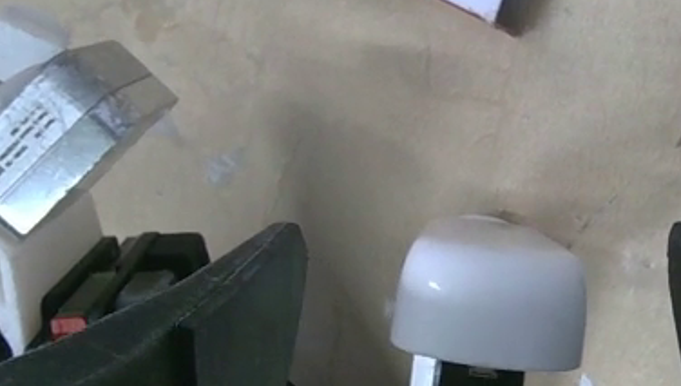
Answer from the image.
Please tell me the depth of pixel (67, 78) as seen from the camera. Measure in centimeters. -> 19.0 cm.
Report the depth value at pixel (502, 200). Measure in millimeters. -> 223 mm.
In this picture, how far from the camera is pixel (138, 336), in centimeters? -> 9.7 cm.
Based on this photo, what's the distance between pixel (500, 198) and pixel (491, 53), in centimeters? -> 4.2 cm.
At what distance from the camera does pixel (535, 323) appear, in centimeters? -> 16.8 cm.
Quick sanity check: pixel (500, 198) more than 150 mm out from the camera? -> Yes.
